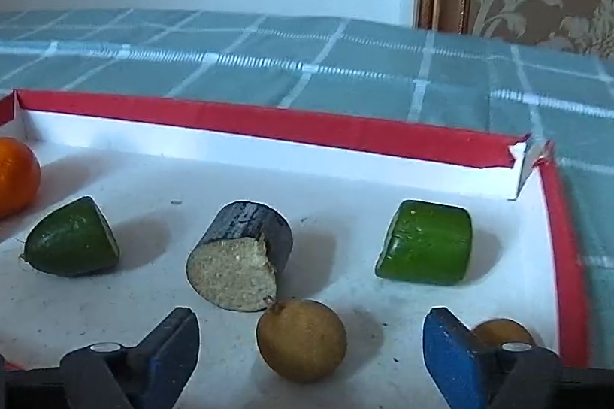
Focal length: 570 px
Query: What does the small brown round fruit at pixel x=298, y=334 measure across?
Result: Maybe 29 mm.
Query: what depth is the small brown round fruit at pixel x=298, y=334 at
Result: Approximately 171 mm.
